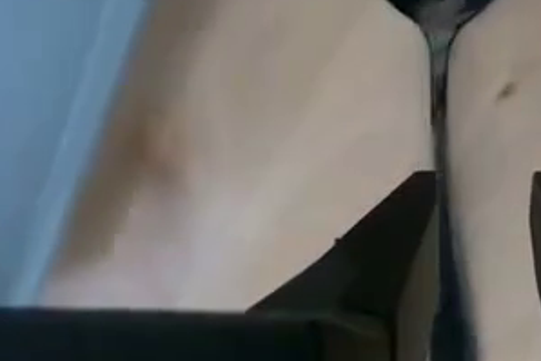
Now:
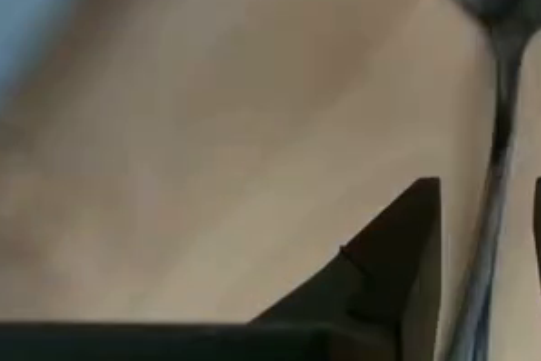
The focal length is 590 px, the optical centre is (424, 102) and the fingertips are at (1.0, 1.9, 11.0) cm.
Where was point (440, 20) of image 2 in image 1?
[388, 20]
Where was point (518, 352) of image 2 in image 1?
[498, 284]
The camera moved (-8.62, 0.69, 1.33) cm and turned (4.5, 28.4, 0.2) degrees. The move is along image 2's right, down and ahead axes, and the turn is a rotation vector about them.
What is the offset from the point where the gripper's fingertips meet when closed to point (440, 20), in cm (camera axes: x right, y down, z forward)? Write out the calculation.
In image 1: (388, 20)
Lens distortion: small
Corrected for the turn = (388, 20) rotated by (-4.5, -28.4, -0.2) degrees = (58, 58)
Disparity in x = 58 − 440 = -382 px
Pixels from centre = 58 − 424 = -366 px
Depth = (focal length × move right − pixels from centre × move ahead) ÷ disparity = (590 × (-8.62) − (-366) × 1.33) ÷ (-382) = (-5085.8 − (-486.78)) ÷ (-382) = -4599.02 ÷ (-382) = 12.0 cm
Right of the camera = (x − centre x) × depth ÷ focal length = (440 − 424) × 12.0 ÷ 590 = 0.3 cm
Down from the camera = (y − centre y) × depth ÷ focal length = (20 − 102) × 12.0 ÷ 590 = -1.7 cm
From the fingertips = (right, down, depth) − fingertips = (0.3, -1.7, 12.0) − (1.0, 1.9, 11.0) = (-0.7, -3.6, 1.0) cm
Would closing now pinch that exact spot? no
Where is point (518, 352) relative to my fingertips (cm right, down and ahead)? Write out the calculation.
In image 1: (498, 284)
Lens distortion: small
Corrected for the turn = (498, 284) rotated by (-4.5, -28.4, -0.2) degrees = (193, 351)
Disparity in x = 193 − 518 = -325 px
Pixels from centre = 193 − 424 = -231 px
Depth = (focal length × move right − pixels from centre × move ahead) ÷ disparity = (590 × (-8.62) − (-231) × 1.33) ÷ (-325) = (-5085.8 − (-307.23)) ÷ (-325) = -4778.57 ÷ (-325) = 14.7 cm
Right of the camera = (x − centre x) × depth ÷ focal length = (518 − 424) × 14.7 ÷ 590 = 2.3 cm
Down from the camera = (y − centre y) × depth ÷ focal length = (352 − 102) × 14.7 ÷ 590 = 6.2 cm
From the fingertips = (right, down, depth) − fingertips = (2.3, 6.2, 14.7) − (1.0, 1.9, 11.0) = (1.3, 4.3, 3.7) cm
Would closing now pinch that exact spot? no
